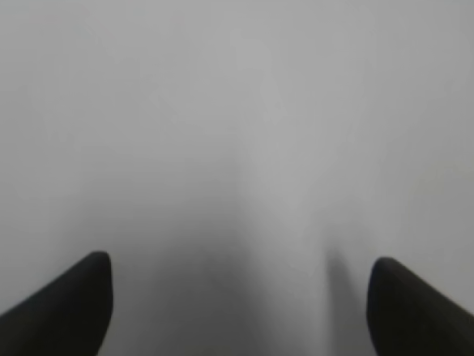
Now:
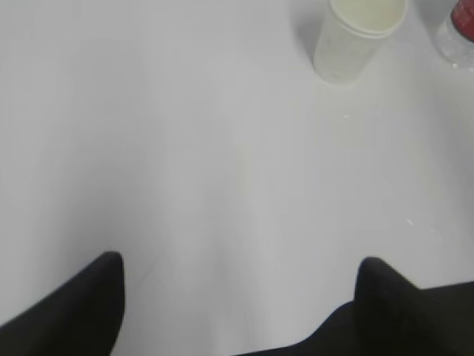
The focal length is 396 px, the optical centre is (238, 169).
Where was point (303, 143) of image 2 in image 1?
out of view
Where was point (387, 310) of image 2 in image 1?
on the gripper
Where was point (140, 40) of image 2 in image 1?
out of view
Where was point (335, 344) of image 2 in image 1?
out of view
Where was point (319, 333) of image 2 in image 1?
out of view
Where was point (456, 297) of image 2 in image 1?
out of view
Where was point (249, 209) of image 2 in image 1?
out of view
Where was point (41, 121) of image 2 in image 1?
out of view
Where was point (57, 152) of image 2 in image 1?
out of view
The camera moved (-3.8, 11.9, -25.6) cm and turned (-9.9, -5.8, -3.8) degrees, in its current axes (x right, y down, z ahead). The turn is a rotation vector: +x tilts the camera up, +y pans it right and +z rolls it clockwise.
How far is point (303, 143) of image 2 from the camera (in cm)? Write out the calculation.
In image 1: out of view, so can't triangulate
Depth ≈ 39.1 cm
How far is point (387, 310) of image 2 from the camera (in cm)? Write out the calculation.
In image 1: it moves with the camera, so can't triangulate
Depth ≈ 9.8 cm
